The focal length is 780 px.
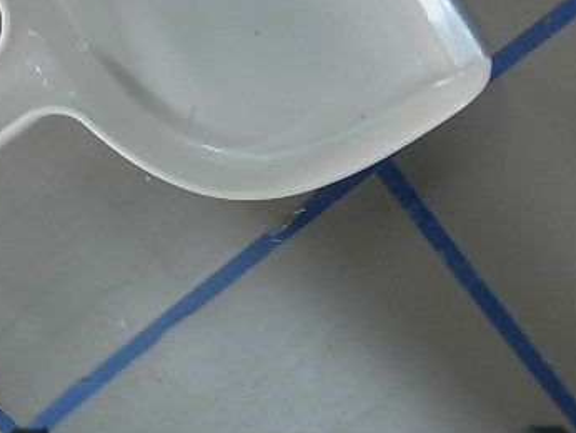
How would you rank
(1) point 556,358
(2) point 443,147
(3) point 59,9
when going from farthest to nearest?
(1) point 556,358 → (2) point 443,147 → (3) point 59,9

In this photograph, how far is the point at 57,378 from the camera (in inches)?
15.54

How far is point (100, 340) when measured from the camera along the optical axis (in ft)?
1.288

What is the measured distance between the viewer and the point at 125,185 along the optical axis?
14.92 inches

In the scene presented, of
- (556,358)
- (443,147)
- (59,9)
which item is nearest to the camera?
(59,9)

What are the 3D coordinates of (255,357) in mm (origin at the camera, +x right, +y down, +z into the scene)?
(-17, 73, 400)

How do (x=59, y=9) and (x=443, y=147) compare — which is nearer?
(x=59, y=9)

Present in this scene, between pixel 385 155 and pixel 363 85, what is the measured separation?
35mm

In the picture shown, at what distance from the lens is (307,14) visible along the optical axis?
1.207 feet

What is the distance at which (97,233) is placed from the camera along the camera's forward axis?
382 millimetres

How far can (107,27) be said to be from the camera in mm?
363

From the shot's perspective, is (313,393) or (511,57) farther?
(313,393)

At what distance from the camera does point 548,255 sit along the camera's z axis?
0.401m

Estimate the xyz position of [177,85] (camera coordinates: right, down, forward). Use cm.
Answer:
(-5.3, -6.2, 37.0)

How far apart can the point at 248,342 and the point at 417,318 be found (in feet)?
0.285

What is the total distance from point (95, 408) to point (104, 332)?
0.043 metres

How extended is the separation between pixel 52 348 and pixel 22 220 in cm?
6.8

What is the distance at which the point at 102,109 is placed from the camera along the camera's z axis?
1.205 feet

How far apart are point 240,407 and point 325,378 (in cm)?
4.7

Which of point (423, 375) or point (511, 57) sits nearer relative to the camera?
point (511, 57)

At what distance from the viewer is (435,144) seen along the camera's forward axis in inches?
15.20

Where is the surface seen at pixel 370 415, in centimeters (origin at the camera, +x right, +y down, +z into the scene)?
(4.3, 10.5, 41.1)

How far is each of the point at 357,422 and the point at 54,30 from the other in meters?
0.249
